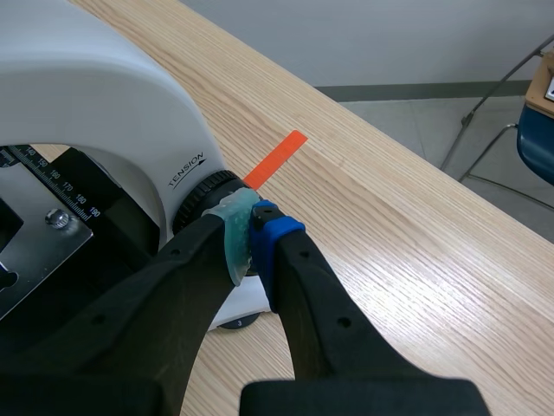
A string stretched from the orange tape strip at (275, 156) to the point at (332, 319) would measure 33.9 centimetres.
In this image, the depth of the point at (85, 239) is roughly 15.0 centimetres.
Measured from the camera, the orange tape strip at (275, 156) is 39.8 centimetres away.
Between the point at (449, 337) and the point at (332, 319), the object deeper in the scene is the point at (449, 337).
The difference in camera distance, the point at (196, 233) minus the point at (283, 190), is -27.8 centimetres.
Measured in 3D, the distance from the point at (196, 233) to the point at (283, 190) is 28.1 centimetres.
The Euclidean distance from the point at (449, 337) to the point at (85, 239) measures 32.3 centimetres.
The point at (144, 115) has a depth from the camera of 13.8 centimetres.
